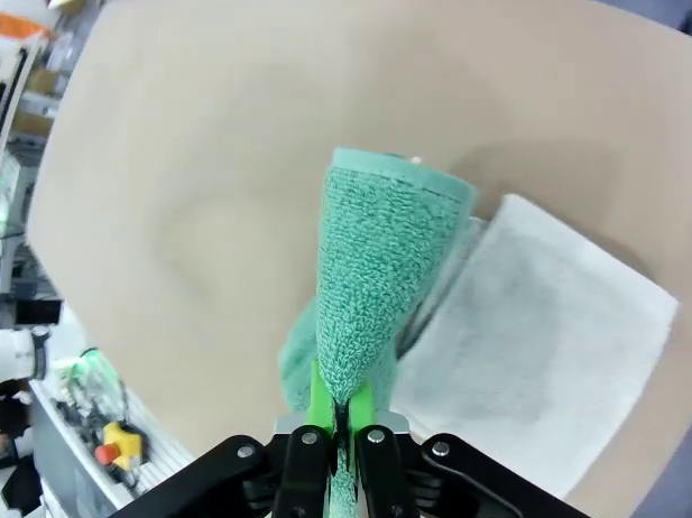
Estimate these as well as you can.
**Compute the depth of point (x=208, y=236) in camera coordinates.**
43.6cm

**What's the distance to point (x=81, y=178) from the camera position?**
63.1cm

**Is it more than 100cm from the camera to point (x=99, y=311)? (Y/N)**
N

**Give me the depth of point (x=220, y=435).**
41.0cm

